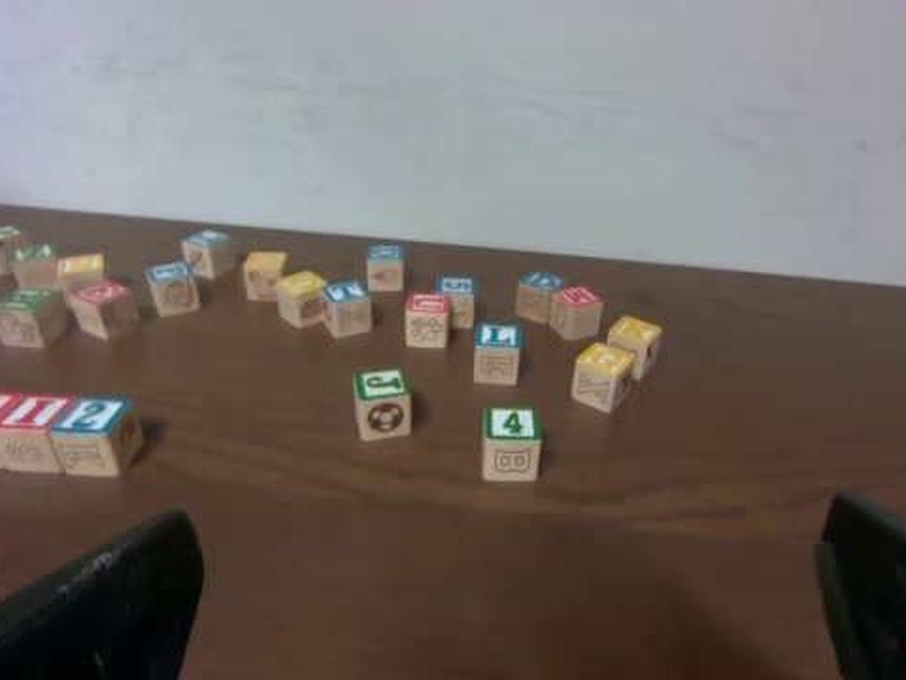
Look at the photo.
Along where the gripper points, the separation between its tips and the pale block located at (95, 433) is 0.19m.
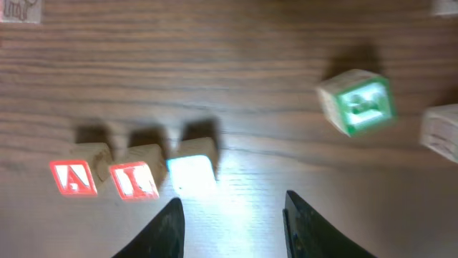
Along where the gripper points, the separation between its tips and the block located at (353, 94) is 0.06m.
